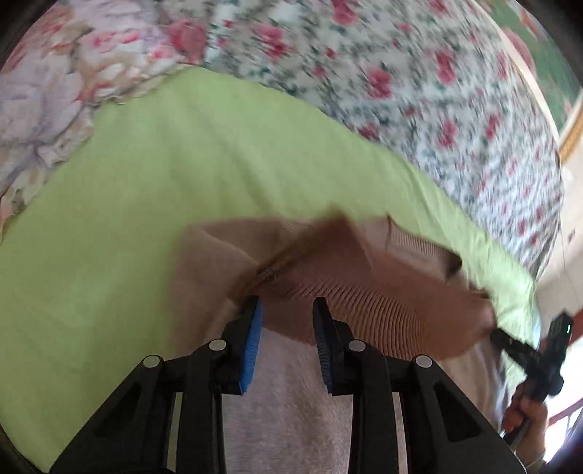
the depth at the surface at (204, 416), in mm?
around 46 millimeters
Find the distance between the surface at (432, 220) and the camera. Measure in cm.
around 29 centimeters
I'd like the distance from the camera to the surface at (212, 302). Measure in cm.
around 13 centimeters
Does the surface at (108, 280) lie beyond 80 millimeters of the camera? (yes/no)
yes
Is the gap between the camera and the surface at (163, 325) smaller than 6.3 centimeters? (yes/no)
no
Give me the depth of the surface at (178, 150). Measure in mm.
around 176 millimeters
